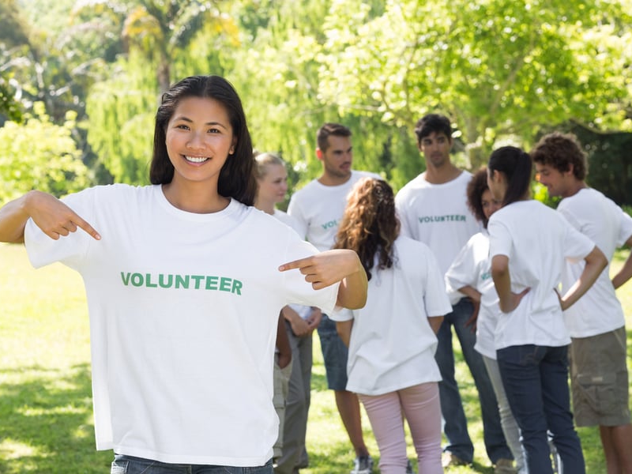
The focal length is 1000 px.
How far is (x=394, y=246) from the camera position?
5.45 m

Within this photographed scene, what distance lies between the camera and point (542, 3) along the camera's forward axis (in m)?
17.9

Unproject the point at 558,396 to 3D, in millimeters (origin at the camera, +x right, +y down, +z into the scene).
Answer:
(1277, 844, 5277)

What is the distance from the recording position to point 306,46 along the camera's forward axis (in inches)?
879

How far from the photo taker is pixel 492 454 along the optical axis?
6.72 metres

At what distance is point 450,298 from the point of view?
661 centimetres

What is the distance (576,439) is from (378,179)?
1781 mm

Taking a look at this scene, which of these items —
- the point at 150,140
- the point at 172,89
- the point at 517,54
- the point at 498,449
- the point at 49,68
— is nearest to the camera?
the point at 172,89

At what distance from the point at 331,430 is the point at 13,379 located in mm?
4688

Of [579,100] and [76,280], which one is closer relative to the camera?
[579,100]

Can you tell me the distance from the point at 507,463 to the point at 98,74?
165 feet

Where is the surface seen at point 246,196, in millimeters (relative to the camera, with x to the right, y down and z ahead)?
(-228, -133, 3283)

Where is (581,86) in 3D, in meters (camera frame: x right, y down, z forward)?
(5.17, -2.94, 19.53)

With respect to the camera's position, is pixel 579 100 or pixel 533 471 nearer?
pixel 533 471

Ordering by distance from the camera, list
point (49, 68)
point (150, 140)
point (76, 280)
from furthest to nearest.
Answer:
point (49, 68) > point (150, 140) > point (76, 280)

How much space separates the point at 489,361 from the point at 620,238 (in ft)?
3.60

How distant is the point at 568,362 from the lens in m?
5.60

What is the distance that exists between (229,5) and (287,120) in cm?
1181

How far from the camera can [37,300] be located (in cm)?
1943

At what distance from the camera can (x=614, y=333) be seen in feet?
18.7

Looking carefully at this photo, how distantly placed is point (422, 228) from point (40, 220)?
177 inches

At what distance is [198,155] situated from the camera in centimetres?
310

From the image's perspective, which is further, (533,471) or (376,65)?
(376,65)
